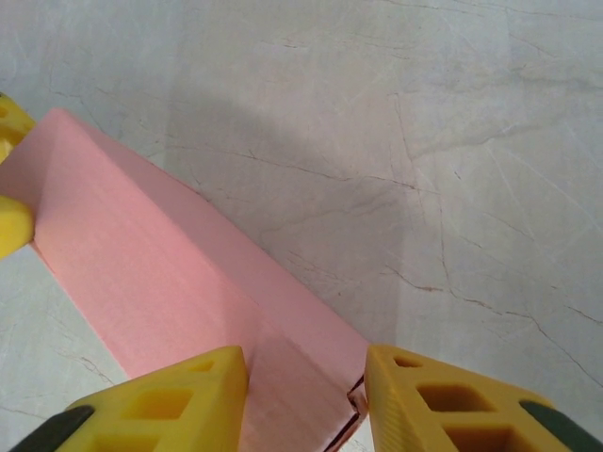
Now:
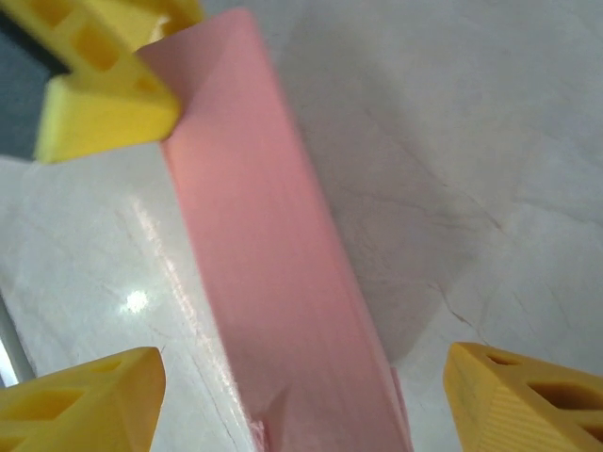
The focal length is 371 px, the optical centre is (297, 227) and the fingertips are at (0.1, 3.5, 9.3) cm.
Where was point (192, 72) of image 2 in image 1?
[36, 175]
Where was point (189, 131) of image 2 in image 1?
[49, 223]
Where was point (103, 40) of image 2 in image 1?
out of view
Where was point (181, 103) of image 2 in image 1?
[31, 203]
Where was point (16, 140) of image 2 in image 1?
out of view
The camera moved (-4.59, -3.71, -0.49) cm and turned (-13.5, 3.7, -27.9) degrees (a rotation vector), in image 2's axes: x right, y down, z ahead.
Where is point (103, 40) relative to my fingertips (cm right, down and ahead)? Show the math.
In image 1: out of view, so can't triangulate
Depth by eye: about 9.4 cm
Right of the camera = (x - centre x) * depth / focal length = (103 - 297) * 9.4 / 371 = -4.9 cm
Down from the camera = (y - centre y) * depth / focal length = (40 - 227) * 9.4 / 371 = -4.7 cm
Offset = (right, down, depth) - fingertips = (-4.9, -4.7, 9.4) - (0.1, 3.5, 9.3) = (-5.0, -8.2, 0.1) cm
Between the fingers? no
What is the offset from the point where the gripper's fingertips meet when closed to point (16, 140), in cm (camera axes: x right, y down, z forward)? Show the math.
In image 1: out of view, so can't triangulate
Depth by eye: about 9.5 cm
Right of the camera = (x - centre x) * depth / focal length = (16 - 297) * 9.5 / 371 = -7.2 cm
Down from the camera = (y - centre y) * depth / focal length = (140 - 227) * 9.5 / 371 = -2.2 cm
Offset = (right, down, depth) - fingertips = (-7.2, -2.2, 9.5) - (0.1, 3.5, 9.3) = (-7.3, -5.7, 0.2) cm
Between the fingers? no
